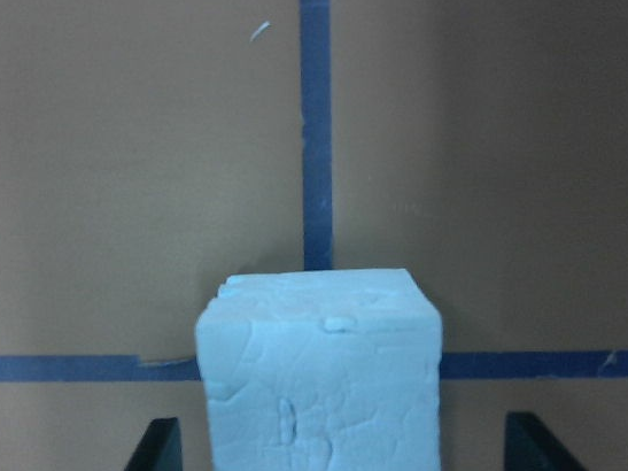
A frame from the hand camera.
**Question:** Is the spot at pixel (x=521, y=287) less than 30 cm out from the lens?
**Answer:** Yes

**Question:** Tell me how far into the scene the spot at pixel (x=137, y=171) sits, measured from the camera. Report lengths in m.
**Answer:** 0.180 m

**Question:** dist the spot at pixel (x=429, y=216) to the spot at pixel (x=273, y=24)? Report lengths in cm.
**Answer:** 8.2 cm

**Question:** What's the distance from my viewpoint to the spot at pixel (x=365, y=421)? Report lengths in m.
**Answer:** 0.128 m

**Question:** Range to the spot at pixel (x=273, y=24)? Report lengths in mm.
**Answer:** 173 mm

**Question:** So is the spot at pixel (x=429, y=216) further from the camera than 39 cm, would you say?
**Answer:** No

